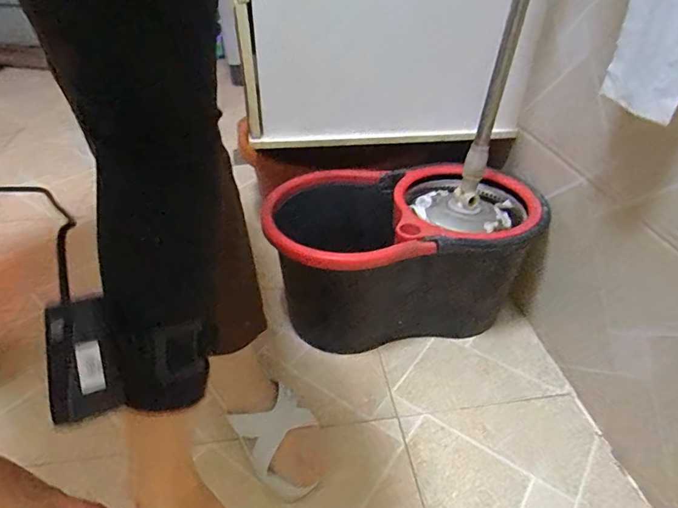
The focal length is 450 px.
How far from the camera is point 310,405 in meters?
0.634

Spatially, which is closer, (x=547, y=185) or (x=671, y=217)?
(x=671, y=217)

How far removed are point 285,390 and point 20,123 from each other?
456mm

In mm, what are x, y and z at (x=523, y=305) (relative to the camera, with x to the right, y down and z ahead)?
(330, 93, 802)

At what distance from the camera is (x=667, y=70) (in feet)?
1.349

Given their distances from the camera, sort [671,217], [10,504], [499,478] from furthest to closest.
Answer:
[499,478], [671,217], [10,504]

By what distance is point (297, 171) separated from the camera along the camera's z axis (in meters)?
0.777

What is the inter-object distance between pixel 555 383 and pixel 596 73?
17.62 inches

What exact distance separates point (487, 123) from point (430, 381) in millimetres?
397

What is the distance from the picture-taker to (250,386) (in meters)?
0.618

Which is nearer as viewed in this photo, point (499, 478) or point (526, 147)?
point (499, 478)

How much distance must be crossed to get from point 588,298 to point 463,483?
30.5 cm

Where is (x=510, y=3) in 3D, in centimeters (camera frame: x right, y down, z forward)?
(22.1, -32.2, 57.8)

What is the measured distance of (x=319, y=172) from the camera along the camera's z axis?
72.8cm

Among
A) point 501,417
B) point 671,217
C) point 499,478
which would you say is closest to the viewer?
point 671,217

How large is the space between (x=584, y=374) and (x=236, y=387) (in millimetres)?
502

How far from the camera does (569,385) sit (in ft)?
2.256

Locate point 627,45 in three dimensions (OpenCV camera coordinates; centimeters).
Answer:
(28.9, -20.8, 44.9)

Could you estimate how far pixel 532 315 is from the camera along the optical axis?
78.1 centimetres

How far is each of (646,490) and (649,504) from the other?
0.016m

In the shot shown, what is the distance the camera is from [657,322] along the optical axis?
51.4 cm

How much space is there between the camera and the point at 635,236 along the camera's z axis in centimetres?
54.2
